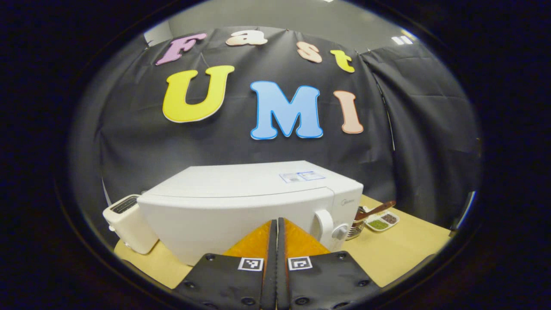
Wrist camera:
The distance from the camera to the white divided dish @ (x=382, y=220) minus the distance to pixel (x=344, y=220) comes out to 14 cm.
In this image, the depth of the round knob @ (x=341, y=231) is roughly 23 cm.
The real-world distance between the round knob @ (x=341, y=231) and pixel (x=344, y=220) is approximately 3 cm.
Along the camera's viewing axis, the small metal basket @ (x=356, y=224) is 33 cm out.
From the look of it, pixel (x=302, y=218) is 20 cm from the camera.
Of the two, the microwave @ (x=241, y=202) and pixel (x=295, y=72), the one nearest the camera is the microwave @ (x=241, y=202).
